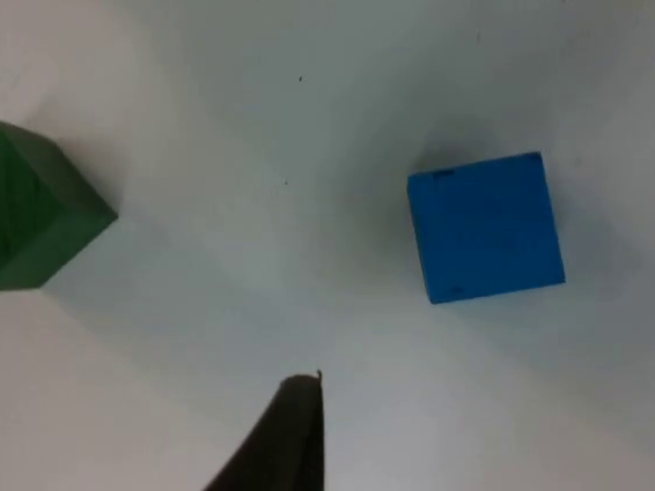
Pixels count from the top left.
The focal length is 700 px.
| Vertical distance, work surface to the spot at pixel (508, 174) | 50 mm |
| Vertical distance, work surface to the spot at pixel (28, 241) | 49 mm |
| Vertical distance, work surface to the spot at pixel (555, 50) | 0 mm |
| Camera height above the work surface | 311 mm |
